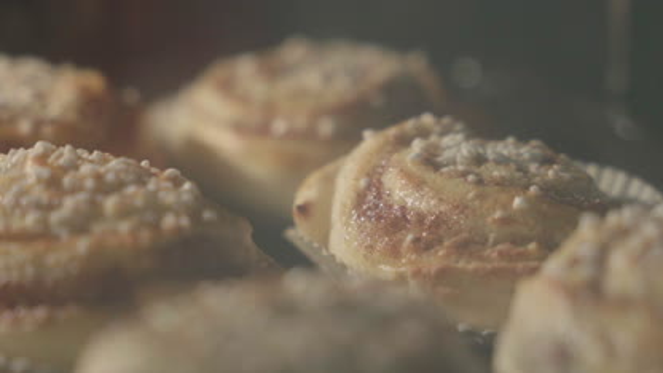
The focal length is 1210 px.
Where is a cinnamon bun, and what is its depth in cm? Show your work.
Location: (447, 211)
Edge pixels: (297, 208), (603, 208)
Apparent size = 603 - 297 = 306 px
Real size ~ 9.0 cm
Depth = focal length * real size / apparent size = 1210 * 9.0 / 306 = 35.6 cm
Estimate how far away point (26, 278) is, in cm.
30.6
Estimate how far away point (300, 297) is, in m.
0.272
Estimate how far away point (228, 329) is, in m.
0.261
